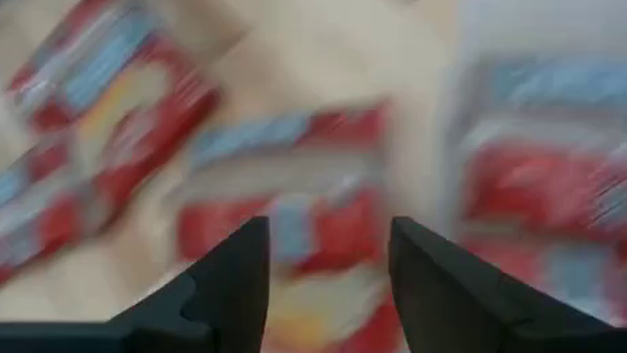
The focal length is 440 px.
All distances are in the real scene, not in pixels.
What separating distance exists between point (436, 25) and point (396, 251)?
0.28 metres

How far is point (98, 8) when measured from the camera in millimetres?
462

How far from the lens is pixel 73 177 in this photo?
41.7 centimetres

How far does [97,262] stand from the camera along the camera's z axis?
1.270 feet

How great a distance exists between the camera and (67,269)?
1.303 ft

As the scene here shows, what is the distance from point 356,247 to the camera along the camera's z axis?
0.31 metres

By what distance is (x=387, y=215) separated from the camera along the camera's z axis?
311 millimetres

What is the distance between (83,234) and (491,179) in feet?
1.14

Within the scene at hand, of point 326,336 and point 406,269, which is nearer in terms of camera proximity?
point 406,269

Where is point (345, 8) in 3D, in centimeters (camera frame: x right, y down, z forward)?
(2.6, -13.9, 36.2)

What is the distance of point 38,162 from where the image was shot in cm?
44.1

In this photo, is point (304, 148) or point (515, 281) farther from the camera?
point (304, 148)

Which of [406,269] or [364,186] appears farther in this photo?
[364,186]

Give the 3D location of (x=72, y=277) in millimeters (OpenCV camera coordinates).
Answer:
(-222, 93, 393)

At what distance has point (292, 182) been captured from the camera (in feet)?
1.12

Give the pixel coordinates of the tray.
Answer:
(584,198)

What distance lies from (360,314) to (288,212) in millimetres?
90

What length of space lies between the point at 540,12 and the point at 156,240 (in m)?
0.34
